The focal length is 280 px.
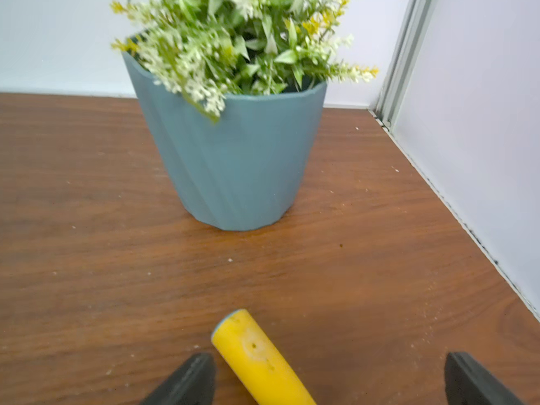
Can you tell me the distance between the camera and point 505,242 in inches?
10.51

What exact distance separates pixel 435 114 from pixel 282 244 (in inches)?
12.23

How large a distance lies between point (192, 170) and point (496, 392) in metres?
0.192

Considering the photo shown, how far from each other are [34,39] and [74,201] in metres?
0.234

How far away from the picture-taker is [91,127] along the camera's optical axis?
365 millimetres

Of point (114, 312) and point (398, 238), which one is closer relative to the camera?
point (114, 312)

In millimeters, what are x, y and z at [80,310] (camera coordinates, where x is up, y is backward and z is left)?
(-66, -200, 119)

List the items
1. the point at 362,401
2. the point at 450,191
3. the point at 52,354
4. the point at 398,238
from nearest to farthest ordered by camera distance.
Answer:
the point at 362,401 < the point at 52,354 < the point at 398,238 < the point at 450,191

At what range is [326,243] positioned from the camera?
0.833 feet

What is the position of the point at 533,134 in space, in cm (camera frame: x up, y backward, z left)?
(6.5, -24.2, -26.7)

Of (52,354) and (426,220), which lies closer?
(52,354)

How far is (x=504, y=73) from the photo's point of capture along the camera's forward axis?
0.905 feet

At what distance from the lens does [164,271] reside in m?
0.223

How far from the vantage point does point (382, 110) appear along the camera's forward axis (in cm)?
49.2

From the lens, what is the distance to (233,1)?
150 millimetres

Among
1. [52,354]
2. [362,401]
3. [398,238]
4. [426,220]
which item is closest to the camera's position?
[362,401]

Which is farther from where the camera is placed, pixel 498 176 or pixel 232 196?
pixel 498 176

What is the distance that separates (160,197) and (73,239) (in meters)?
0.071

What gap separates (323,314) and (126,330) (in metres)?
0.131

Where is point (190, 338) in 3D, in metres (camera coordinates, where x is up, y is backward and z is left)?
(-0.082, -0.188, 0.049)

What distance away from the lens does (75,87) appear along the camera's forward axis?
41.7cm

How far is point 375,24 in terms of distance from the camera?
0.415 metres

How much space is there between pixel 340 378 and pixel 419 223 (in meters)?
0.190
